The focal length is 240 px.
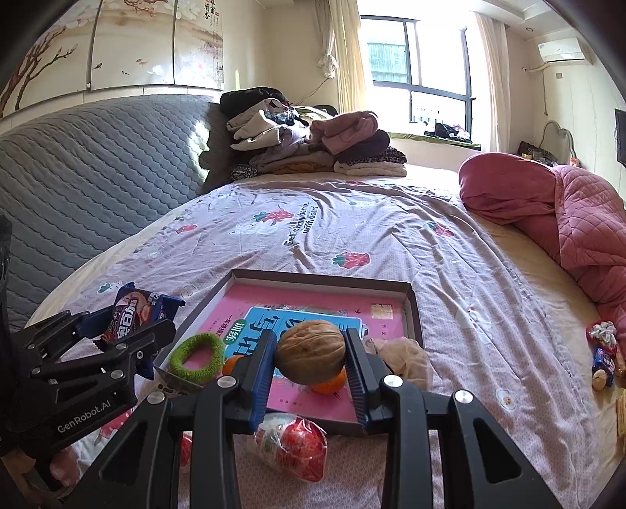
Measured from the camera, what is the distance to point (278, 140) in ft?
3.716

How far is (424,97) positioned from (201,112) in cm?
299.4

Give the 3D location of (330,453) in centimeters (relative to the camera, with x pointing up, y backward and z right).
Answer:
(-16.5, -17.6, 1.8)

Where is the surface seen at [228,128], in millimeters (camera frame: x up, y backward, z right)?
(888, -1214, -501)

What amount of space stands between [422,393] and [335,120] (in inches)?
50.92

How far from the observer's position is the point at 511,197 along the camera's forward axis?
20.98 inches

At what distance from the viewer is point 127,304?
5.60 inches

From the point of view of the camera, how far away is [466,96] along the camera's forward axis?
212.0 centimetres

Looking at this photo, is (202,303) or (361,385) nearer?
(361,385)

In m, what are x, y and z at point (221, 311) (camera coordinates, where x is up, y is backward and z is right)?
(-0.059, -0.356, -0.140)

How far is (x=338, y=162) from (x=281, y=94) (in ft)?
1.993

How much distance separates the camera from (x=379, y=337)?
0.968 ft

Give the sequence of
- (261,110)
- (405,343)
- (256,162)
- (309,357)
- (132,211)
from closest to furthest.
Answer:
(309,357), (405,343), (132,211), (261,110), (256,162)

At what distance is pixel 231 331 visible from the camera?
0.322 m

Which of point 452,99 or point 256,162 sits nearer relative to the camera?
point 256,162

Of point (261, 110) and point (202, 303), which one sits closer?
point (202, 303)

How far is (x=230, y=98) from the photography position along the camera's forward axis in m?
1.127

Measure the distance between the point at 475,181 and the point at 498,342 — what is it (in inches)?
25.24

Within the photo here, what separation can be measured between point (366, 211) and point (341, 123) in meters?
0.716

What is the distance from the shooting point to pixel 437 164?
7.611 ft

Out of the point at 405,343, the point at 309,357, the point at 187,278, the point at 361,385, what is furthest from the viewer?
the point at 187,278

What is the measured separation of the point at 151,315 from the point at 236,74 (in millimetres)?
2320

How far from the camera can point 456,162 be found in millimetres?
2235
